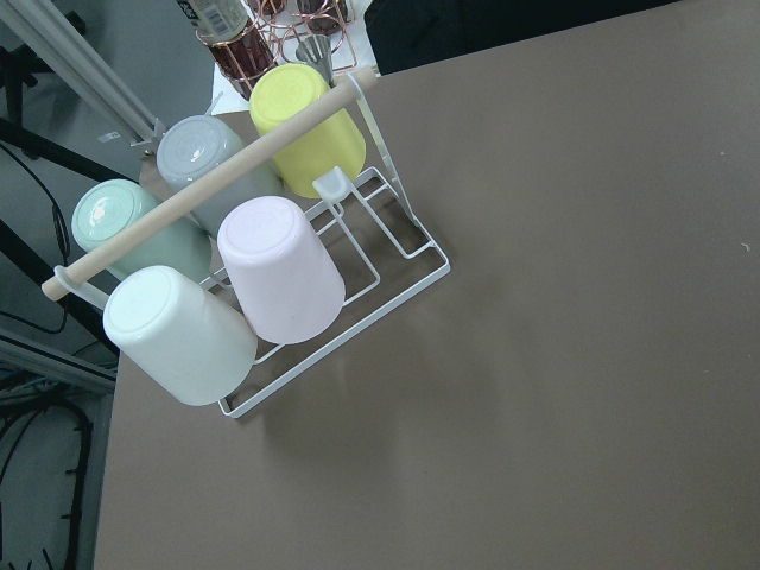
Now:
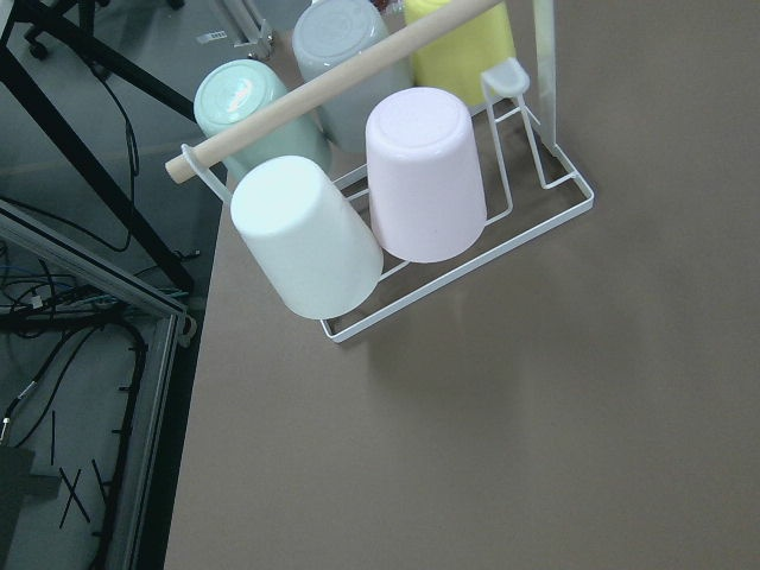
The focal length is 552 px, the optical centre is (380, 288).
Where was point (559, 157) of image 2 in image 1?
[420, 228]
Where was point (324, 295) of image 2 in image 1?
[201, 383]
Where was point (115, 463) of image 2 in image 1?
[67, 550]
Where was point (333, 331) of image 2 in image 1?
[230, 408]
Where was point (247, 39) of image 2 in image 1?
[142, 138]
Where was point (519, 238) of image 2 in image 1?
[390, 305]
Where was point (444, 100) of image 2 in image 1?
[283, 207]
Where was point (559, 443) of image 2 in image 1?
[435, 490]
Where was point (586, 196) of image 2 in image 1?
[443, 261]
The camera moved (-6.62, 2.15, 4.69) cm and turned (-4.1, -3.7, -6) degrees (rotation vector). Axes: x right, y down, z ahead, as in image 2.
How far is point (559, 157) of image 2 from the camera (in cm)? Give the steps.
In image 1: (420, 228)
Lens distortion: small
Corrected for the turn = (420, 228) rotated by (4.1, 3.7, 6) degrees = (465, 194)
Shift in x = 465 - 559 = -94 px
Pixels from centre = 465 - 380 = 85 px
Depth = (focal length * move right - pixels from centre * move ahead) / shift = (552 * (-6.62) - 85 * 4.69) / (-94) = (-3654.24 - 398.65) / (-94) = -4052.89 / (-94) = 43.1 cm
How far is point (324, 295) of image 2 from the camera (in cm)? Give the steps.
In image 1: (201, 383)
Lens distortion: small
Corrected for the turn = (201, 383) rotated by (4.1, 3.7, 6) degrees = (234, 325)
Shift in x = 234 - 324 = -90 px
Pixels from centre = 234 - 380 = -146 px
Depth = (focal length * move right - pixels from centre * move ahead) / shift = (552 * (-6.62) - (-146) * 4.69) / (-90) = (-3654.24 - (-684.74)) / (-90) = -2969.5 / (-90) = 33.0 cm
